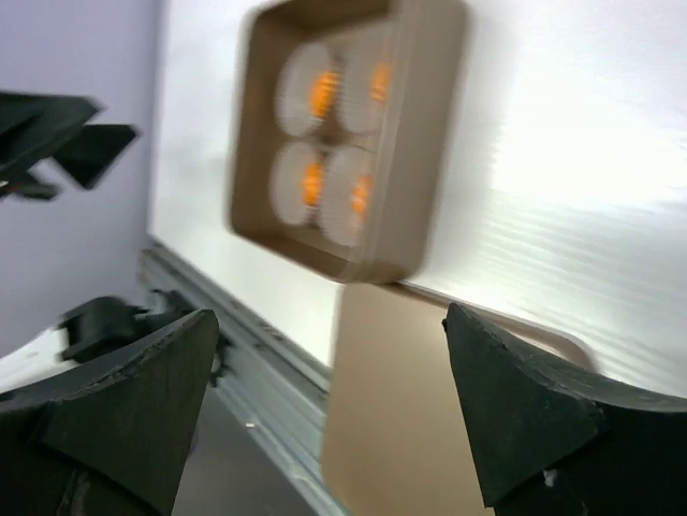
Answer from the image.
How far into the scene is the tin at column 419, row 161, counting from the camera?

25.0 centimeters

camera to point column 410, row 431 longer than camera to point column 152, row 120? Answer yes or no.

no

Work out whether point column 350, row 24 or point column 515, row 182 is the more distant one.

point column 350, row 24

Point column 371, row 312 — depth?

31.5 centimeters

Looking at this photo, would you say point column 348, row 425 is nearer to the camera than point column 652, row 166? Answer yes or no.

no

